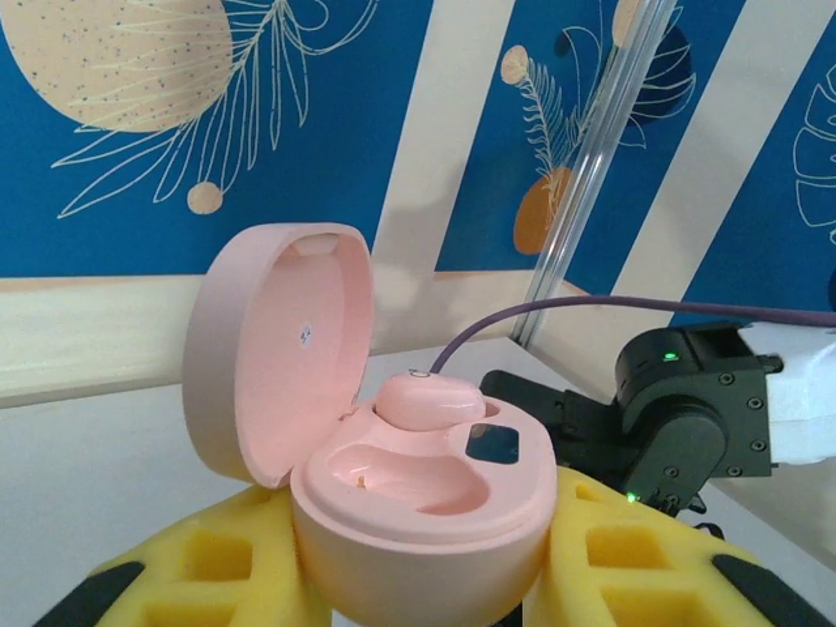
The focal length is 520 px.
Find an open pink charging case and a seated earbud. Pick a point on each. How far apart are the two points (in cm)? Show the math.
Open pink charging case: pixel (281, 354), depth: about 8.4 cm
Seated earbud: pixel (430, 399), depth: about 9.2 cm
Difference in the image plane: about 2.6 cm
Depth difference = 9.2 - 8.4 = 0.8 cm
Distance = sqrt(difference in the image plane^2 + depth difference^2) = sqrt(2.6^2 + 0.8^2) = 2.7 cm
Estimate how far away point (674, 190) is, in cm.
79.4
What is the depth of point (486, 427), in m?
0.090
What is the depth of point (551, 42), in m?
0.717
